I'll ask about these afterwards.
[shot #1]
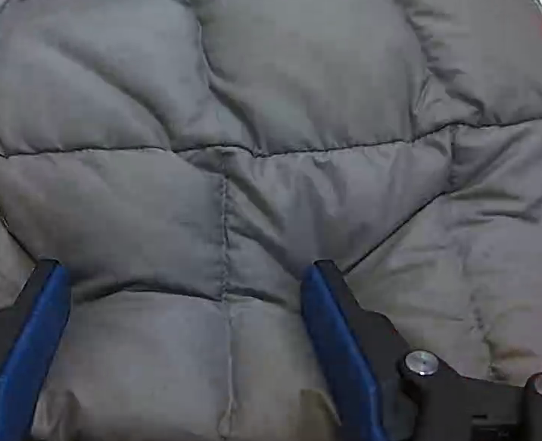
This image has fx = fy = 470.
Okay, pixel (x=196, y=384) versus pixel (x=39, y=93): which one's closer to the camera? pixel (x=196, y=384)
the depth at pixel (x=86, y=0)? 17.5 centimeters
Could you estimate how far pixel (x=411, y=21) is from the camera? 15.4 centimeters
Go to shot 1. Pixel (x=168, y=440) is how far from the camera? 9.2 centimeters
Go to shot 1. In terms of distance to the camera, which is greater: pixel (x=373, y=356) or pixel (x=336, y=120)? pixel (x=336, y=120)
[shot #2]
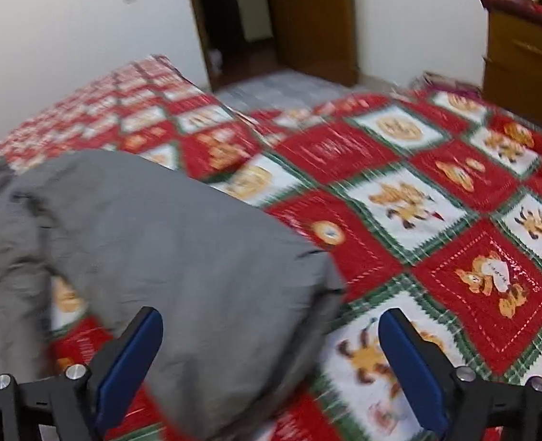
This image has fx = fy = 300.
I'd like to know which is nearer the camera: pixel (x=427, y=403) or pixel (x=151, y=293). pixel (x=427, y=403)
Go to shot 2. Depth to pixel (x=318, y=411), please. 14.6 centimeters
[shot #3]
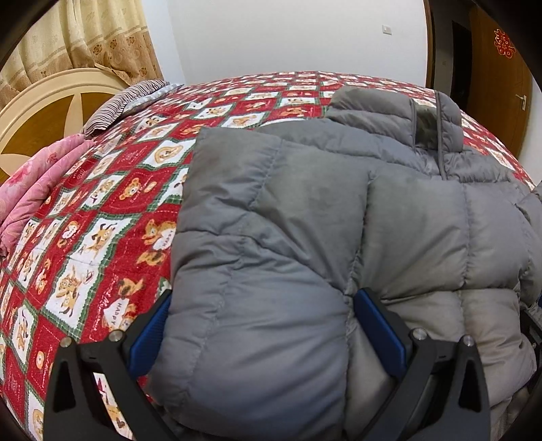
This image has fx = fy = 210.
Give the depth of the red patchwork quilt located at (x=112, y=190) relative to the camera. 25.6 centimeters
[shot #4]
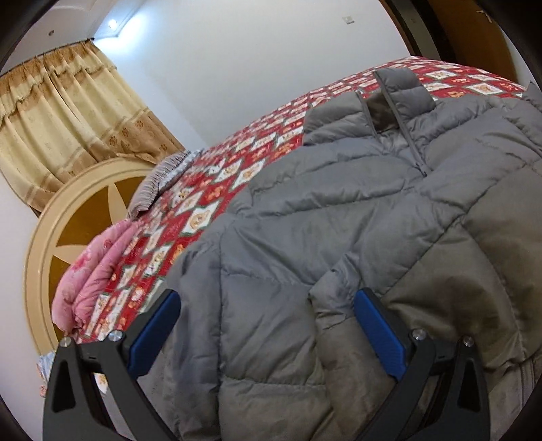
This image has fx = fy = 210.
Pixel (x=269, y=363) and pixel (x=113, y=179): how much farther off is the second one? 109.4 centimeters
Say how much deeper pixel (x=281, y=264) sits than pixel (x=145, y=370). 7.1 centimeters
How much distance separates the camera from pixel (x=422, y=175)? 13.6 centimeters
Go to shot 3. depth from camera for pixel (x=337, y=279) 10.3 centimeters
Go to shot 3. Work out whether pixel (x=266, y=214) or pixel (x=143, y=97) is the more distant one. pixel (x=143, y=97)
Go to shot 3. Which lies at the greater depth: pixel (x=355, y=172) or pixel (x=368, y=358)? pixel (x=355, y=172)
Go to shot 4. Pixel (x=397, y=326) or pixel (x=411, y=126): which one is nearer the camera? pixel (x=397, y=326)
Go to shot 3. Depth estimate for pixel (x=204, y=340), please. 7.3 centimeters
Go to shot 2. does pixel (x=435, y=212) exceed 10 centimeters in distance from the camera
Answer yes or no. yes
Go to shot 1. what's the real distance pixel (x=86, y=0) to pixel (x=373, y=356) 18.1 centimeters
